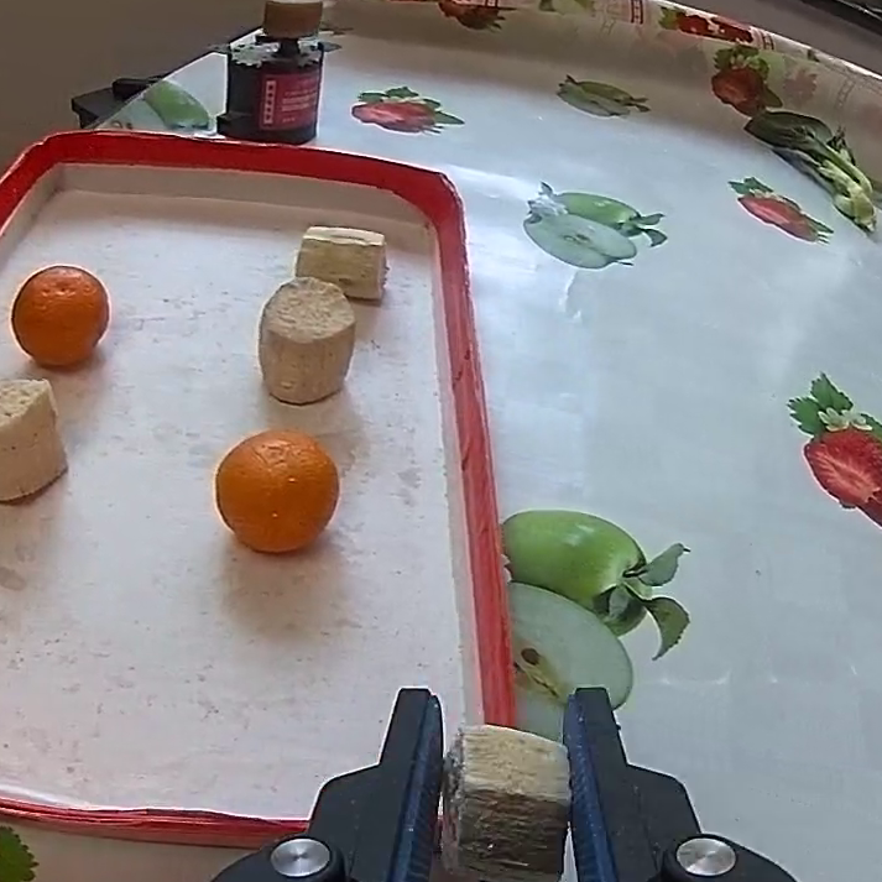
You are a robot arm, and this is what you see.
width of the small orange seen at (278,481) (cm) = 3.4
direct distance the small orange seen at (278,481)–the shallow red-rimmed tray seen at (120,672) (cm) = 6.7
